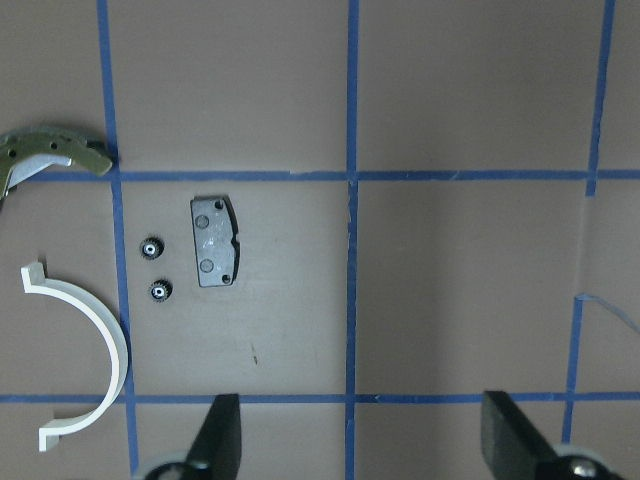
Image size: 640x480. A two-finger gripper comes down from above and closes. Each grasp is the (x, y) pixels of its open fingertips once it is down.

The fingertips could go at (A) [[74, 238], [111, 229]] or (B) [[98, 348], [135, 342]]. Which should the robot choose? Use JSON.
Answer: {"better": "B", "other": "misses"}

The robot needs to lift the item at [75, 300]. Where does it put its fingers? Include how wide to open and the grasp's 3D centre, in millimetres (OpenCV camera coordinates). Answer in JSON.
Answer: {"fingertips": [[103, 355], [133, 354]], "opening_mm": 31, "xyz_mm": [-213, 118, 483]}

